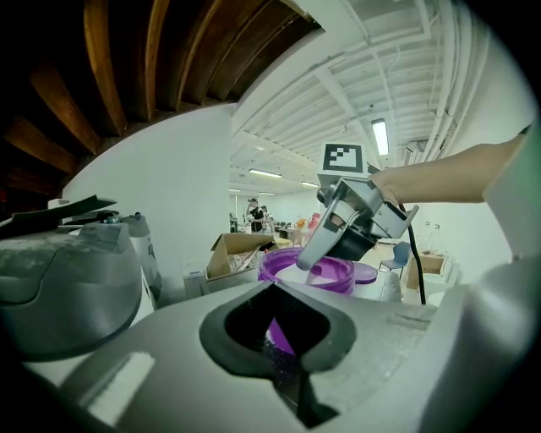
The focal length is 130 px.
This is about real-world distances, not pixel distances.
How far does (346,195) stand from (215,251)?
94.9 centimetres

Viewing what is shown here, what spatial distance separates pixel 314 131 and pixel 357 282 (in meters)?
2.492

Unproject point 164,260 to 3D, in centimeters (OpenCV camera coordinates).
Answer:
(-98.6, 38.7, 93.9)

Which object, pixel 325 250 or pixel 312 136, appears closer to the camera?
pixel 325 250

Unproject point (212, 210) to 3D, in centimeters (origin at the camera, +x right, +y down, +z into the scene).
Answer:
(-62.3, -8.3, 127.4)

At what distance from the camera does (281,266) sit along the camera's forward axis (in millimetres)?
276

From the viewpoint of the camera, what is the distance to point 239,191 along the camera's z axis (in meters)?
4.734

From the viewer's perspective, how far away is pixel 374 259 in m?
2.747

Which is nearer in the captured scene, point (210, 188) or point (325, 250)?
point (325, 250)

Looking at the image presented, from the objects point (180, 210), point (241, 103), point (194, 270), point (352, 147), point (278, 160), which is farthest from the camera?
point (278, 160)

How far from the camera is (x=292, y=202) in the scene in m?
5.234

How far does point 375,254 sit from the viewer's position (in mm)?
3033

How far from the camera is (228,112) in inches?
49.39

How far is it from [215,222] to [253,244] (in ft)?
1.729

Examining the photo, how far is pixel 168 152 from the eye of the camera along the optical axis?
0.898 m

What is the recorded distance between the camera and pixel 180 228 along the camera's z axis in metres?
1.048

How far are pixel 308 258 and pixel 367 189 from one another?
110mm
